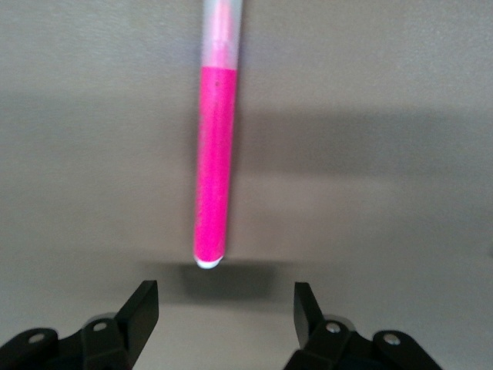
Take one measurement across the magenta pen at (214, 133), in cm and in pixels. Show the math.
True span ≈ 1.5 cm
Edge pixels: (199, 133), (232, 134)
Span in pixels = √((232 − 199)² + (134 − 133)²) = 33 px
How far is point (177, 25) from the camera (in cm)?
13.0
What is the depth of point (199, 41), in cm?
13.2
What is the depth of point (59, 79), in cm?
13.9
